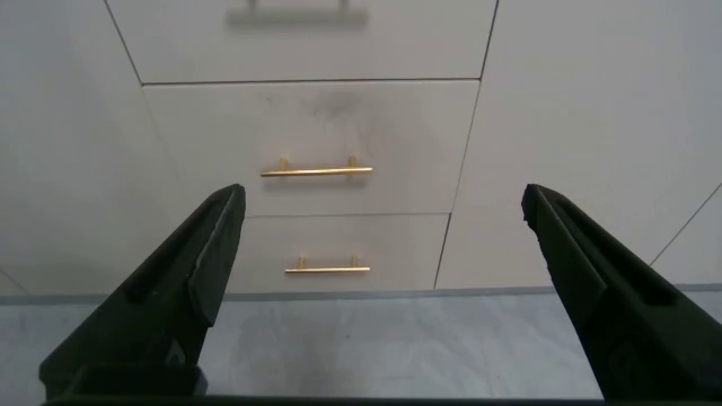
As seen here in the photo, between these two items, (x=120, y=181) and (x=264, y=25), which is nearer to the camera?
(x=264, y=25)

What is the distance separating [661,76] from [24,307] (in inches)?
46.15

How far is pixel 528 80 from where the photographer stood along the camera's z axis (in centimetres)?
41.4

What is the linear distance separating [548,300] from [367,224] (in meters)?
0.45

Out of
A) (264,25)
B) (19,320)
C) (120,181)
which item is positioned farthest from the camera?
(19,320)

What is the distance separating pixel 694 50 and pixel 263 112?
0.47 metres

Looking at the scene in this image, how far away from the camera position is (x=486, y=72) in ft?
1.33

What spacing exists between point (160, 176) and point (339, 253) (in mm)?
297

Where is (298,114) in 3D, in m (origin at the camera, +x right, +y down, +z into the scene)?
(-0.073, -0.104, 0.440)

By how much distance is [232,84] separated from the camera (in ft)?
1.35

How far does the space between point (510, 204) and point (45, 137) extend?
63.3 centimetres

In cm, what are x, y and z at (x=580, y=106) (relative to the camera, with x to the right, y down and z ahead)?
(26.3, -11.4, 44.0)

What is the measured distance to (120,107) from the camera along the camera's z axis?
1.407 feet

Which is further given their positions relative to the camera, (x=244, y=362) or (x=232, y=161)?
(x=244, y=362)

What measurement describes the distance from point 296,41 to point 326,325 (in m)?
0.54

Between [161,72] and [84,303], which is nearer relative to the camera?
[161,72]

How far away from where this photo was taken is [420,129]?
1.509 ft

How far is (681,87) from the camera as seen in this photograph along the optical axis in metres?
0.42

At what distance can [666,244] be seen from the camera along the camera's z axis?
2.115 ft

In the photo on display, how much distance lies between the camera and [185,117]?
0.44 meters

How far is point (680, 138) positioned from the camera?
47.5cm

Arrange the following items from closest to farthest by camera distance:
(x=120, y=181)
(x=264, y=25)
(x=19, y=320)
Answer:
(x=264, y=25) → (x=120, y=181) → (x=19, y=320)

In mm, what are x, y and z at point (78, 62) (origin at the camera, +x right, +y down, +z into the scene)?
(-298, -148, 389)
